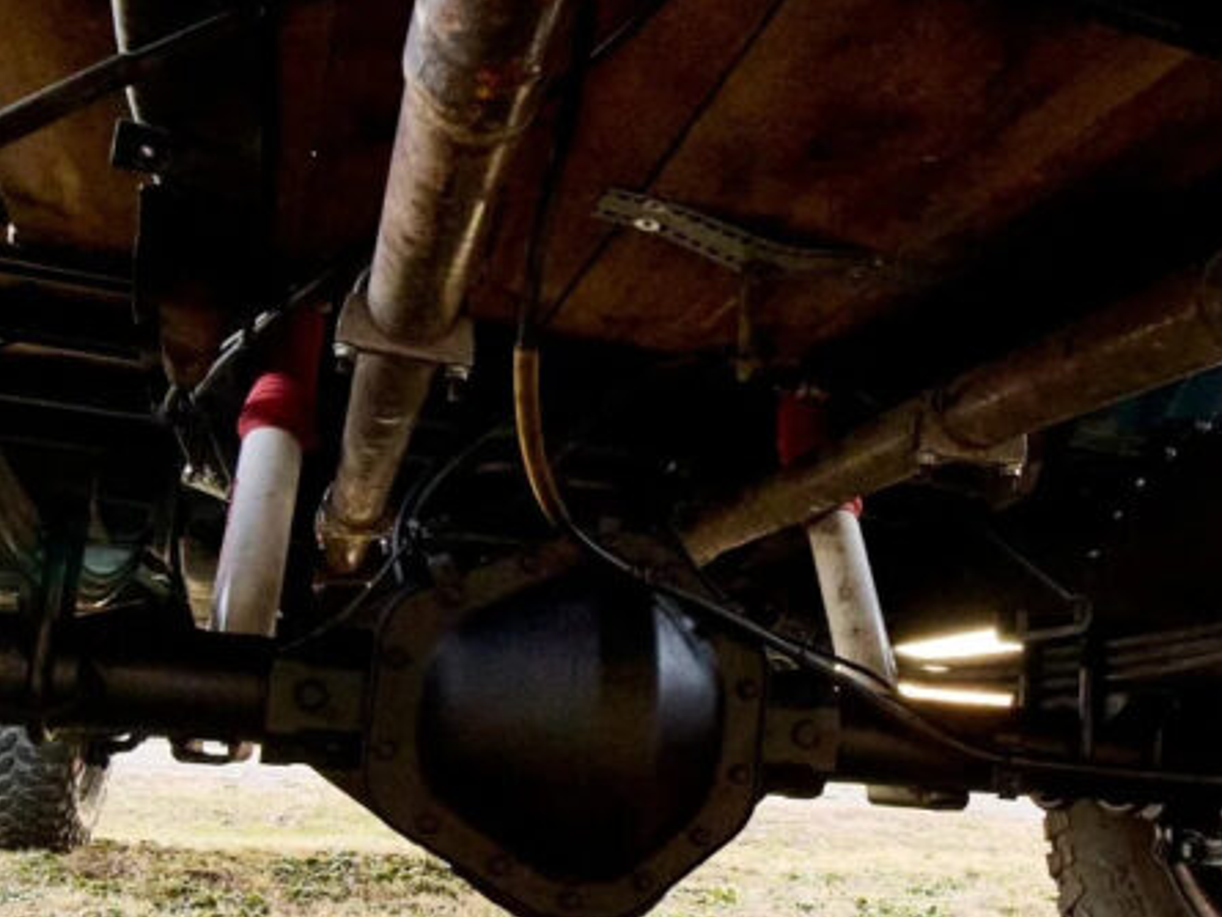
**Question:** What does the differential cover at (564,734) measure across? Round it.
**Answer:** 0.3 metres.

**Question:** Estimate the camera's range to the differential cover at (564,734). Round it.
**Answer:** 1.3 metres.

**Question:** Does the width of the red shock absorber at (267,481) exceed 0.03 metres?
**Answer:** Yes.

